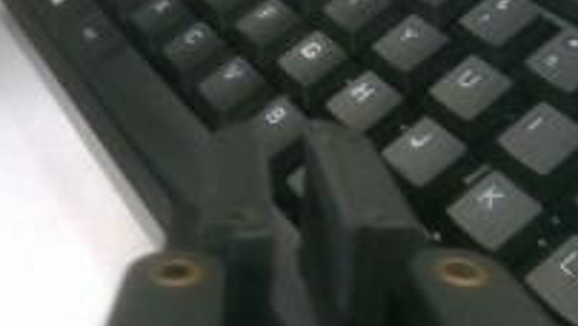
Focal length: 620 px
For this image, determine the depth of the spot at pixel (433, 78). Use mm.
149 mm.

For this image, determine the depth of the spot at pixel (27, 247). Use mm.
167 mm.

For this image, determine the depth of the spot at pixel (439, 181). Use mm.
133 mm.

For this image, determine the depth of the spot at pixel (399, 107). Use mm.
143 mm.

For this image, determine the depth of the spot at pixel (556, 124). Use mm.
134 mm.

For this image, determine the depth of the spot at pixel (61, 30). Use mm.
184 mm.

